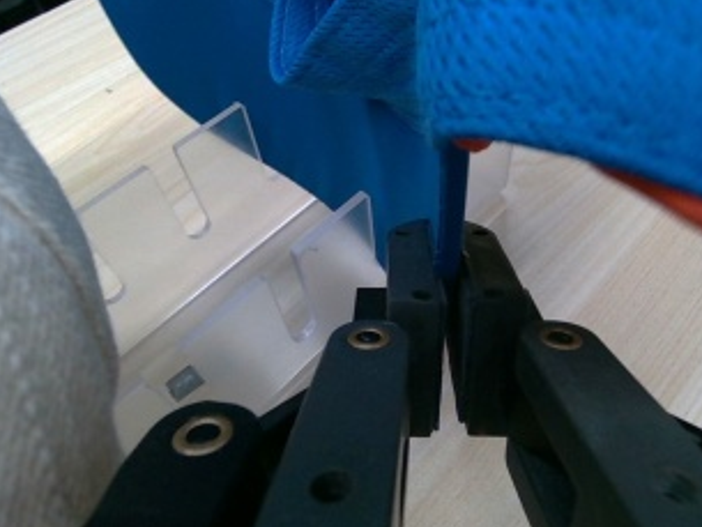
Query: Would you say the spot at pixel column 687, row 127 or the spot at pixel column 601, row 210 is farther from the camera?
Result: The spot at pixel column 601, row 210.
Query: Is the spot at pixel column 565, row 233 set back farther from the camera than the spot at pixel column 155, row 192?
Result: Yes.
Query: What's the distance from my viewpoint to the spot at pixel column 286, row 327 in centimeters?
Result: ~16.0 centimetres.
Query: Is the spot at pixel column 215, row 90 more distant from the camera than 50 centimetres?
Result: No.
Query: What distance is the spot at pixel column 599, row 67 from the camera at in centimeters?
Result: ~5.7 centimetres.
